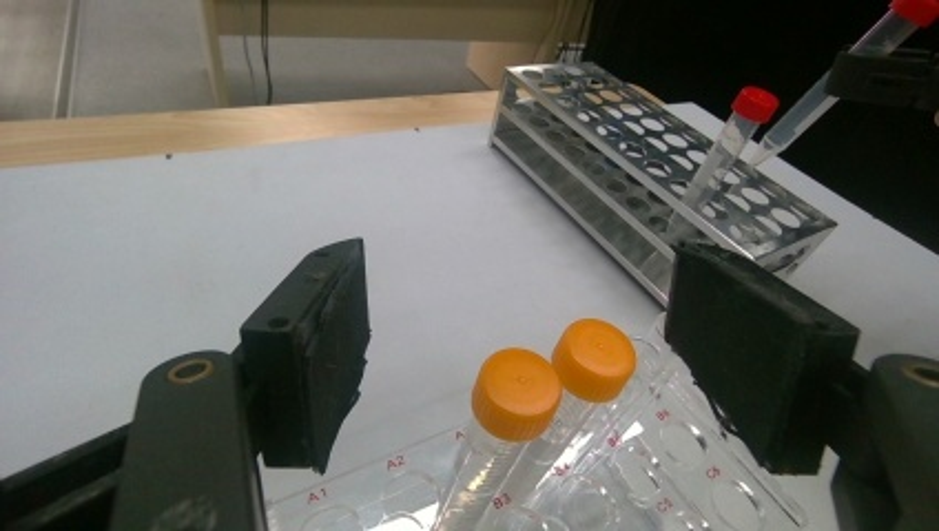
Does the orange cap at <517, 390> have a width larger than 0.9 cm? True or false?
True

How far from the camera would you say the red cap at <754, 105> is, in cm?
26.4 cm, roughly.

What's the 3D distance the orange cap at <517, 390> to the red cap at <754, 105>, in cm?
Around 24.1 cm.

